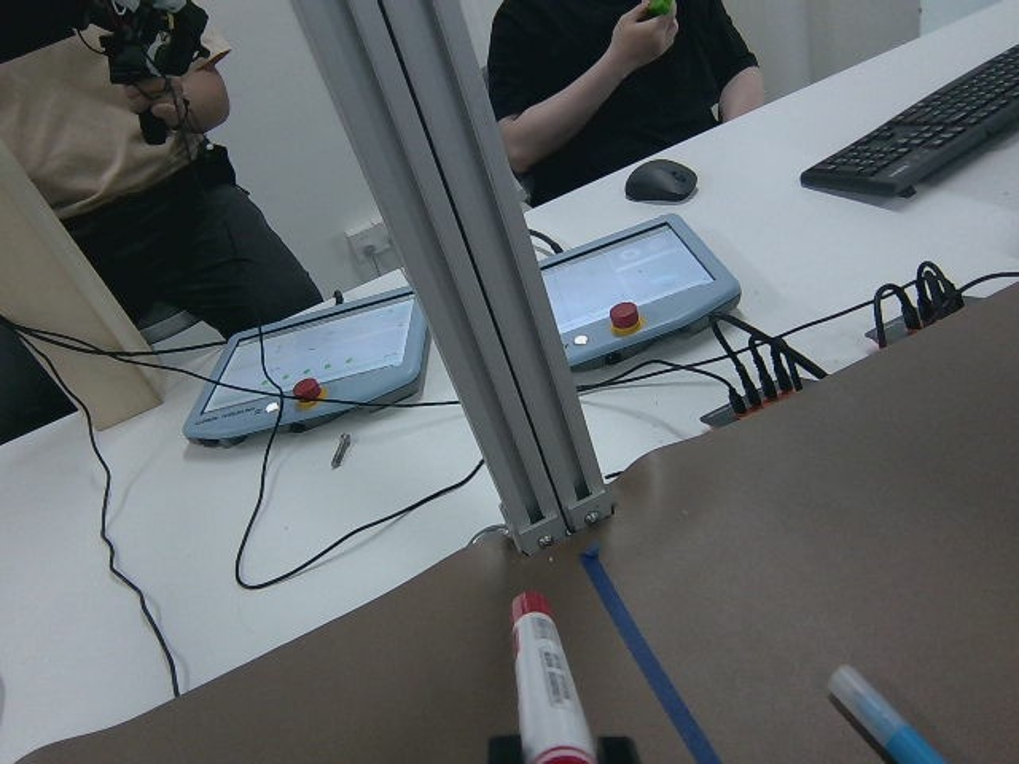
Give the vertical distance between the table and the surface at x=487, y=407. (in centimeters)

11.8

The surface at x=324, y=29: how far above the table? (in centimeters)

31.6

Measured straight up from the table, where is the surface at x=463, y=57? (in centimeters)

28.7

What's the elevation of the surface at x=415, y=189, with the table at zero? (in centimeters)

24.3

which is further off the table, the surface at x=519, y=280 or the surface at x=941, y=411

surface at x=519, y=280

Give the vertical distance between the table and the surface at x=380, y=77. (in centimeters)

29.2

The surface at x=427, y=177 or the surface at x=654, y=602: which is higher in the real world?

surface at x=427, y=177

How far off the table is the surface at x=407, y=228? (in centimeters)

22.8

